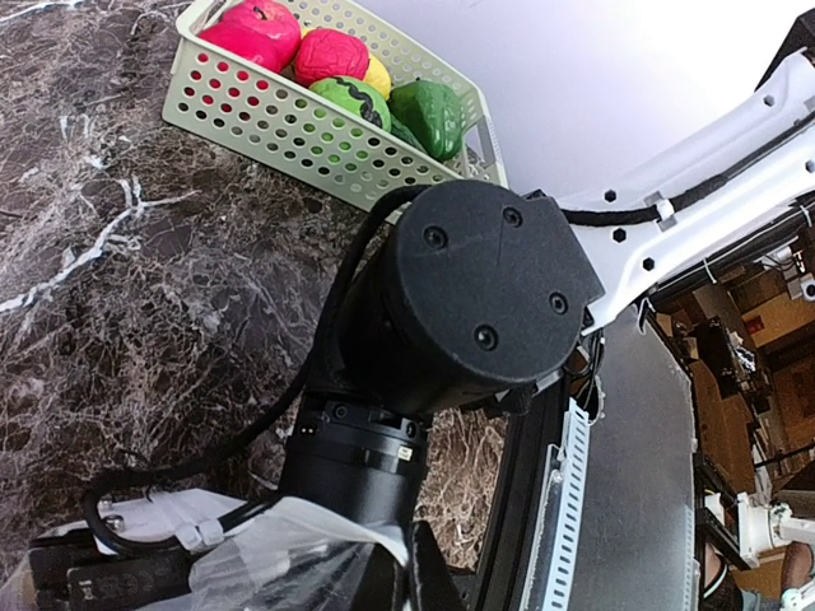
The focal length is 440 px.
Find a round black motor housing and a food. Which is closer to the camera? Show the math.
Round black motor housing: pixel (462, 312), depth ≈ 10.0 cm
Food: pixel (347, 92), depth ≈ 29.2 cm
Depths: 10.0 < 29.2
Answer: round black motor housing
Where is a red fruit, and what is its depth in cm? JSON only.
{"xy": [329, 54], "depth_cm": 31.4}
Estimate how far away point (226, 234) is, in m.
0.273
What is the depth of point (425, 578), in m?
0.067
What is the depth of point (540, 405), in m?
0.403
